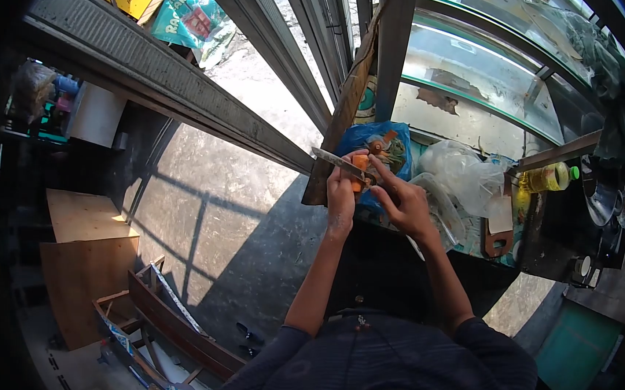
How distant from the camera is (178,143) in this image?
5.808ft

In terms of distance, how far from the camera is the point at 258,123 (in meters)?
0.23

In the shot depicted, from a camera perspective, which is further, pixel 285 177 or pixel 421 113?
pixel 285 177

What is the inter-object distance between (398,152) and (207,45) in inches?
88.96

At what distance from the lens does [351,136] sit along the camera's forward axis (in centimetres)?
49.8

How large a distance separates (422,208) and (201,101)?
1.074 ft

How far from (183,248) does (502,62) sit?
90.64 inches

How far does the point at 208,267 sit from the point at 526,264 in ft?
6.67

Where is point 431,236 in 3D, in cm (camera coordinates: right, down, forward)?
(18.9, 6.9, 32.0)

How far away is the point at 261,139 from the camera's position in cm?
24.2

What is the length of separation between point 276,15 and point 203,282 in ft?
6.62

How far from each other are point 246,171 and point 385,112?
129.7 centimetres

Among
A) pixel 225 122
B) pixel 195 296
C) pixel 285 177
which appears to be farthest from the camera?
pixel 195 296

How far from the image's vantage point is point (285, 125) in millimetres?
1543

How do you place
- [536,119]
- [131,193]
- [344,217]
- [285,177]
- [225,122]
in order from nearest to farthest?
1. [225,122]
2. [344,217]
3. [536,119]
4. [285,177]
5. [131,193]

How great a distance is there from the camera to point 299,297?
35.2 cm

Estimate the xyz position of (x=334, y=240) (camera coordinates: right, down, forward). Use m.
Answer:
(0.033, 0.070, 0.337)

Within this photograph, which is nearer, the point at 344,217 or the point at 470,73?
the point at 344,217

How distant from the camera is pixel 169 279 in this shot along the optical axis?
1824mm

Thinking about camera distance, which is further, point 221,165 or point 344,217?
point 221,165

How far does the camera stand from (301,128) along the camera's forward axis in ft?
4.94

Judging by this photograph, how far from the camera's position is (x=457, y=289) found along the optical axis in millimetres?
308

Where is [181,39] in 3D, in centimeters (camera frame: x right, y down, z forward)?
(-115.3, -130.1, 134.1)
